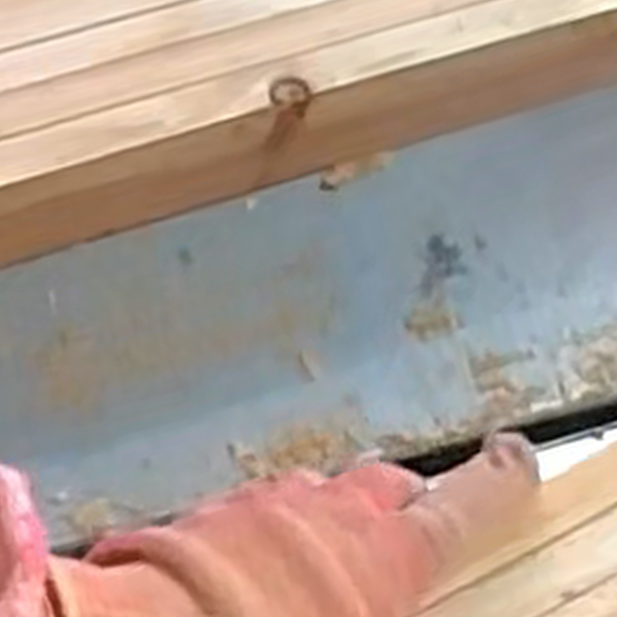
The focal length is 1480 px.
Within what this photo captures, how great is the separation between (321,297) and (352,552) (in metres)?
0.17

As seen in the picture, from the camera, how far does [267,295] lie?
0.58 m

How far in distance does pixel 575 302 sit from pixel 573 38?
0.10 metres

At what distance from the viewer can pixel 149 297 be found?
57.9cm

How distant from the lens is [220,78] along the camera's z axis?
55.2 centimetres

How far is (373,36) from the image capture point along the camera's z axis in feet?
1.85

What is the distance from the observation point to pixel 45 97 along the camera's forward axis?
0.54 metres

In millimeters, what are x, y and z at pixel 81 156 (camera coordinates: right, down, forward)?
(-82, -55, 532)

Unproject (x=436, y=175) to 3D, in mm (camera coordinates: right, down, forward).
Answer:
(53, -55, 610)

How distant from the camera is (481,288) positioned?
23.30 inches

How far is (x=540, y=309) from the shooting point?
59.1cm

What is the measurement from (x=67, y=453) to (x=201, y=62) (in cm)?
15.4

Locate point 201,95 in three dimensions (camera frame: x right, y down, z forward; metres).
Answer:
(-0.040, -0.079, 0.547)

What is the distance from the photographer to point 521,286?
0.59 m

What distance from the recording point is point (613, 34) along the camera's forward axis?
0.60 m

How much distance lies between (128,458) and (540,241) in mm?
190

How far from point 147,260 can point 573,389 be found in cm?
17.4

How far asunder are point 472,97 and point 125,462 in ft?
0.66
